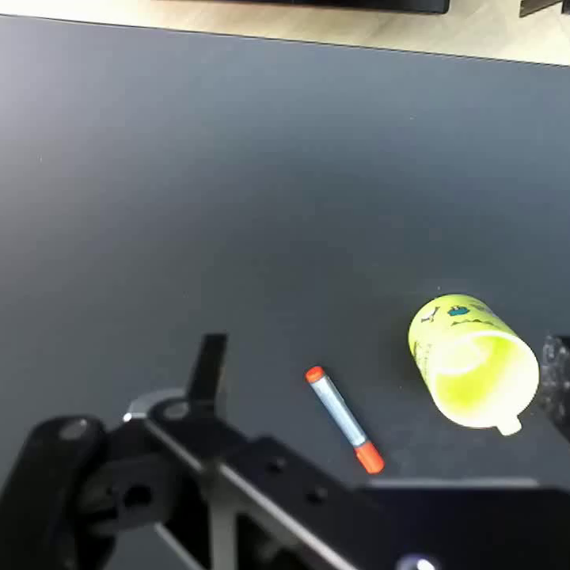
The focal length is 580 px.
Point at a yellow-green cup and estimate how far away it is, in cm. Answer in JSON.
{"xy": [476, 361], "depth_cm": 54.2}
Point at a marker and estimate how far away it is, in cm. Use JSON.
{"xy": [321, 382], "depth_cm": 55.7}
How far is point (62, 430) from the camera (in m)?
0.106
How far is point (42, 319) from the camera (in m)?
0.557
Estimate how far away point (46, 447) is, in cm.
10.3
